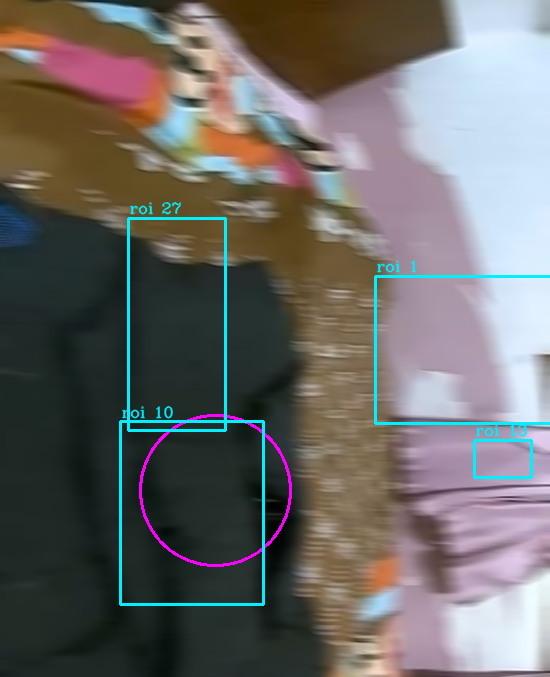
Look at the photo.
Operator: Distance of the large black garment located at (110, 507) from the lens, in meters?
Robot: 0.296 meters
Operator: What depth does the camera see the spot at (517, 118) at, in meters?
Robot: 1.111 meters
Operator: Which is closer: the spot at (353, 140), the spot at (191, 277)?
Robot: the spot at (191, 277)
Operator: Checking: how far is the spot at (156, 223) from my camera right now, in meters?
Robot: 0.455 meters
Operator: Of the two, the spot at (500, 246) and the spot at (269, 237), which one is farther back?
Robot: the spot at (500, 246)
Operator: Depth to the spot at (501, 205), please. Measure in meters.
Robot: 1.153 meters
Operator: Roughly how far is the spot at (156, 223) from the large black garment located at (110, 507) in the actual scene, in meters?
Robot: 0.265 meters
